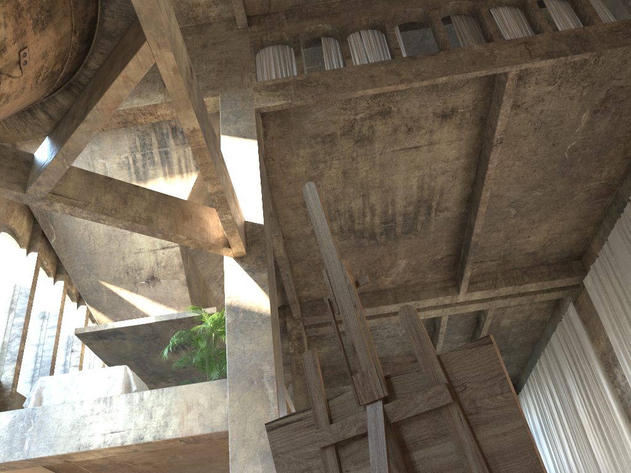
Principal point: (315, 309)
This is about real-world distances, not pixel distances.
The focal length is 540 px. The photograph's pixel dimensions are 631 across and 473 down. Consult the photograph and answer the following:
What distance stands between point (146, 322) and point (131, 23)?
5.54 m

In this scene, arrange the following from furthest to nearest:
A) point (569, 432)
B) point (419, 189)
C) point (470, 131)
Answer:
point (569, 432)
point (419, 189)
point (470, 131)

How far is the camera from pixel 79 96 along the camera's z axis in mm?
5885

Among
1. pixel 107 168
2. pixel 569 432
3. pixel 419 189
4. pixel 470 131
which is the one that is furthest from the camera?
pixel 569 432

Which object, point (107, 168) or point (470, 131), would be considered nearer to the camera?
point (107, 168)

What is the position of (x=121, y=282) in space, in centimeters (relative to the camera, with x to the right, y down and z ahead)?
(-367, -52, 1026)

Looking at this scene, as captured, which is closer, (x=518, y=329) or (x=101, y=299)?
(x=101, y=299)

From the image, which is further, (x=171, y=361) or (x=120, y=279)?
(x=171, y=361)

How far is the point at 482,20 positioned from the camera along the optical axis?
993 centimetres

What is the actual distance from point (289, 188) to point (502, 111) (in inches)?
177

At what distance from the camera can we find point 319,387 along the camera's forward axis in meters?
1.46

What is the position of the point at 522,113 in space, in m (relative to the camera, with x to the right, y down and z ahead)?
(4.09, -3.88, 10.70)

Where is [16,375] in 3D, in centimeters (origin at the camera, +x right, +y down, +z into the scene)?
(-489, 108, 887)

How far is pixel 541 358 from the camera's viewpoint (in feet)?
63.2

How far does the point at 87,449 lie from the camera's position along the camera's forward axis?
6.86 m

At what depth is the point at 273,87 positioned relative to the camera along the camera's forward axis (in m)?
9.48

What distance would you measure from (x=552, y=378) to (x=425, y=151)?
10.8 meters

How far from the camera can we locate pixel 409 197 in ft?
40.8

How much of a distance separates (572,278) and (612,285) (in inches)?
66.7

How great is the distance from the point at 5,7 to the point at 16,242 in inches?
1699

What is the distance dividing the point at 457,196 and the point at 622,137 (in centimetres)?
356

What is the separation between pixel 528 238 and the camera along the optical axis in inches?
563

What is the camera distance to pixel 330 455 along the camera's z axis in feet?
4.63
